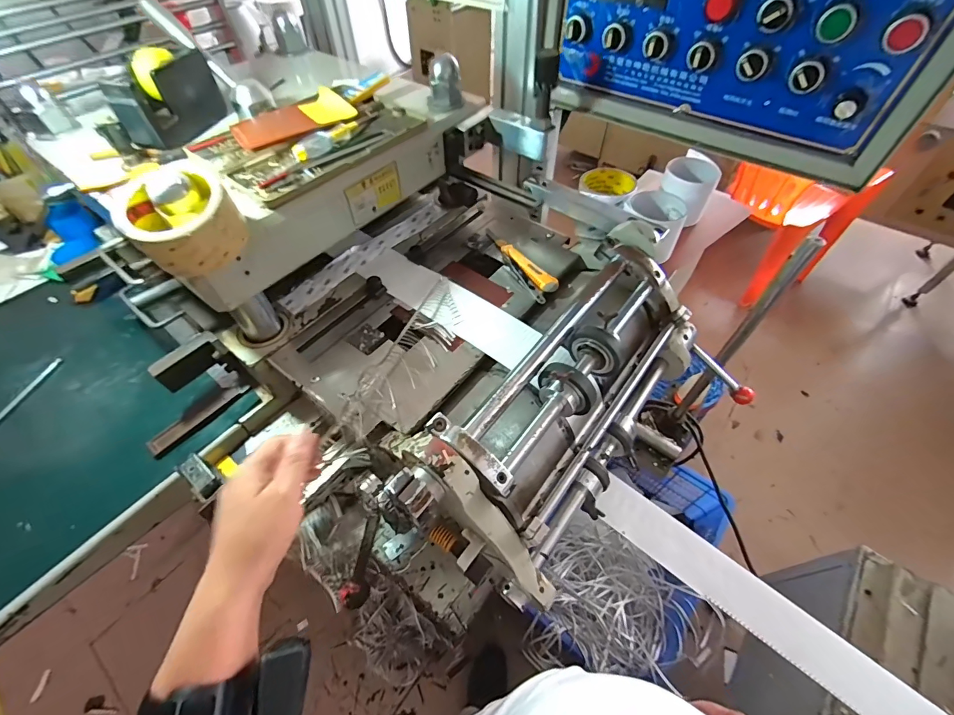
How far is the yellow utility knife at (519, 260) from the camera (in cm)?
60.7
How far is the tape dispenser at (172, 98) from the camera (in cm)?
51.6
